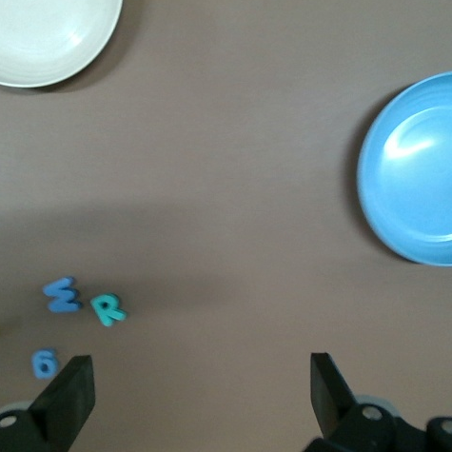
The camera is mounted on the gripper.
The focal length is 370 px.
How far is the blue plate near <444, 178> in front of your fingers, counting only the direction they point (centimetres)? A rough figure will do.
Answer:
24 cm.
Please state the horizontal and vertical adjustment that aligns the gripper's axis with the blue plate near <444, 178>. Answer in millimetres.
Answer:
246 mm right; 83 mm up.
